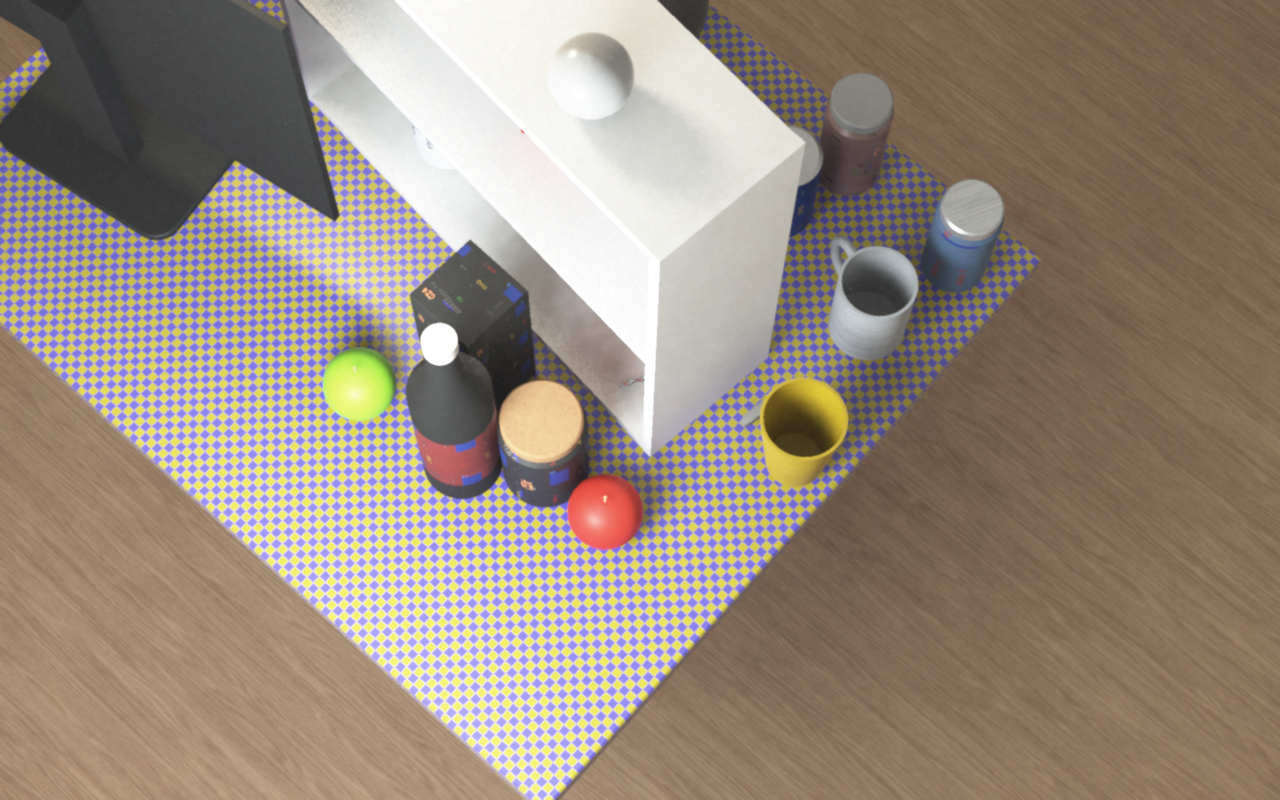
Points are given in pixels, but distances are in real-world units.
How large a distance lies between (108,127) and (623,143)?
0.654 metres

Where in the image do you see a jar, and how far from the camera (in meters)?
[962, 235], 2.009 meters

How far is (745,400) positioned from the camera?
6.839 ft

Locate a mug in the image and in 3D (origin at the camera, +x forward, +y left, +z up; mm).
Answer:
(873, 294), at (2122, -229, 104)

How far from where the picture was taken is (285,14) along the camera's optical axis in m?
2.046

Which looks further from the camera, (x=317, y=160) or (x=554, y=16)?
(x=317, y=160)

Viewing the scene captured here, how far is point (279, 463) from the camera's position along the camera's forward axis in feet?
6.747

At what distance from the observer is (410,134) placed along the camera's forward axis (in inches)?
85.51

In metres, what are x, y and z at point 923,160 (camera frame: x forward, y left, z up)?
(3.018, -0.396, 0.335)

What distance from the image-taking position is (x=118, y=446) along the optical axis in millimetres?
2853

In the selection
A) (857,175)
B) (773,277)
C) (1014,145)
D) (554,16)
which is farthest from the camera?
(1014,145)

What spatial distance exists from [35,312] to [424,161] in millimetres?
408

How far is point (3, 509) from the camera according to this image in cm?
282.0

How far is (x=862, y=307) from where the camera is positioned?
2.117 m

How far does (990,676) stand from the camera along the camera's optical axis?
2.755 m

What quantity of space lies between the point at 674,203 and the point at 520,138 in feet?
1.003

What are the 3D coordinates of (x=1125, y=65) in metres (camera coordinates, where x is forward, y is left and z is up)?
(3.075, -0.692, 0.477)

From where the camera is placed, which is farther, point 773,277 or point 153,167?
point 153,167

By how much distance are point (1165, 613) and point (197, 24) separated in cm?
155.6
